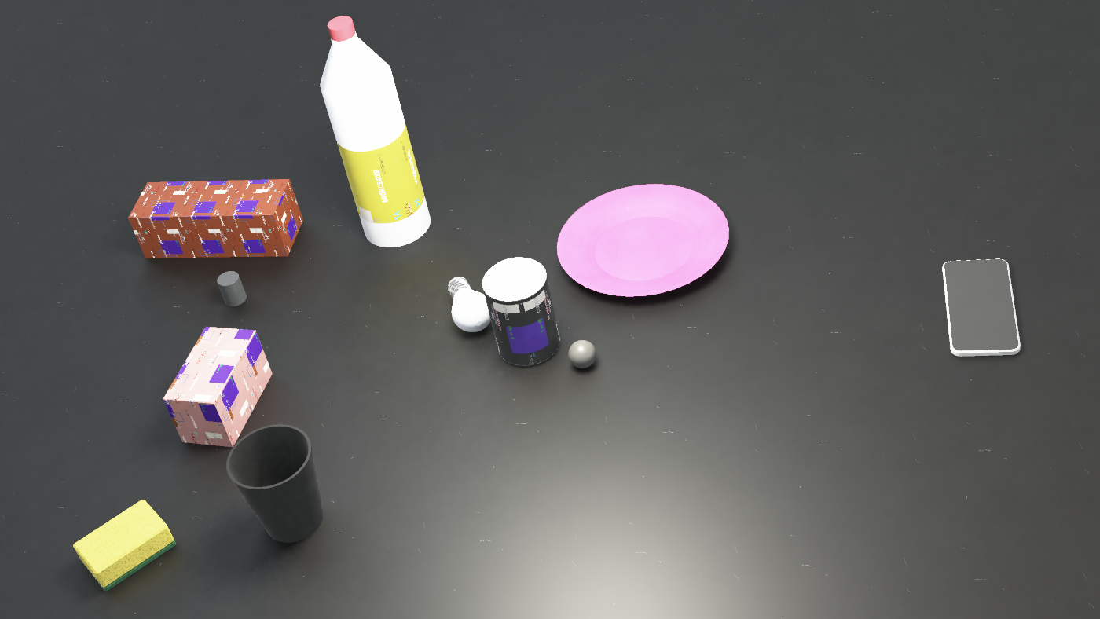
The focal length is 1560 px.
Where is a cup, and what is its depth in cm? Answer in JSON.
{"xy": [271, 465], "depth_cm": 168.4}
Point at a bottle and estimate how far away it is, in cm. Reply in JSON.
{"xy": [372, 140], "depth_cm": 190.3}
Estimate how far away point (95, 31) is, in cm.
255.1
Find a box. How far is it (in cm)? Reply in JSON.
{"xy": [217, 218], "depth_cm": 200.9}
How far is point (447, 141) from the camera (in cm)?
217.1
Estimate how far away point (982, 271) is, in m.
1.80
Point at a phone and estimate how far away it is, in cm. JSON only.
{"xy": [980, 308], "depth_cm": 175.8}
